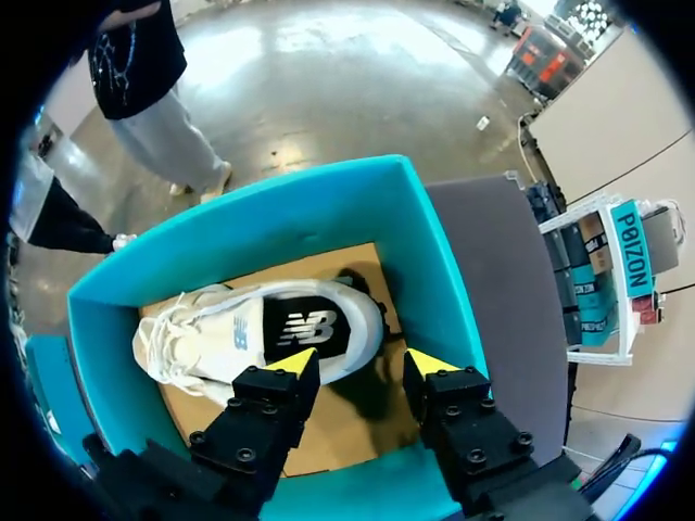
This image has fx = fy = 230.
| distance camera to the point at x=362, y=330 | 0.13 meters |
| distance from the point at x=362, y=330 to the point at x=514, y=376 | 0.31 meters |
| estimated depth of the point at x=211, y=245 | 0.16 meters |
| more distant of the point at x=406, y=134 / the point at x=521, y=128 | the point at x=521, y=128 |
| camera range to the point at x=384, y=136 | 1.27 meters |
| depth at the point at x=234, y=297 | 0.15 meters |
